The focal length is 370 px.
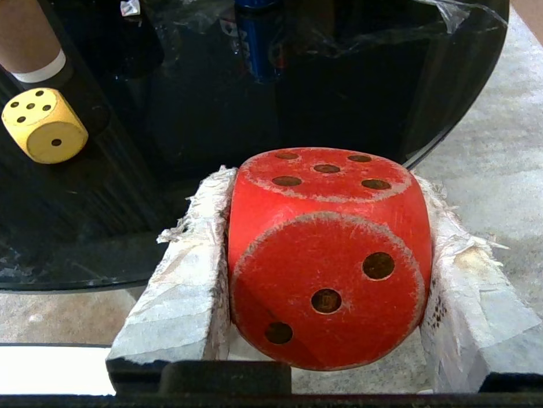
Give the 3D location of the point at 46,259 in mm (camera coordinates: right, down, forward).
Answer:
(-180, 45, 305)

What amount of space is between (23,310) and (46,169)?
1.739 feet

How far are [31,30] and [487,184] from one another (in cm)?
82.0

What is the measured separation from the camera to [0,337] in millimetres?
722

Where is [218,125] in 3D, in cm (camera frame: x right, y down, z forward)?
(-5.2, -7.6, 36.8)

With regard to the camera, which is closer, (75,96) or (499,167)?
(75,96)

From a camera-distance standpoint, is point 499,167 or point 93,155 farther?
point 499,167

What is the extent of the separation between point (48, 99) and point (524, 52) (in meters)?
1.140

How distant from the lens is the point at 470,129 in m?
0.866

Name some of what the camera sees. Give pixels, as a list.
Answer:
- round black glass table [263, 110]
- worn red die [330, 255]

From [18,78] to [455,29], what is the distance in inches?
19.21

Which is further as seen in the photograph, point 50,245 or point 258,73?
point 258,73

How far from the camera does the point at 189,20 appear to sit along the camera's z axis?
460 mm

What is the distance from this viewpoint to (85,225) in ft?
1.049

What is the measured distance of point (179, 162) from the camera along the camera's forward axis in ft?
1.141

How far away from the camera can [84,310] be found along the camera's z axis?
0.730m

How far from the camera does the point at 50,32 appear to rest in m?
0.409

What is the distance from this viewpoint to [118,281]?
29.0 centimetres
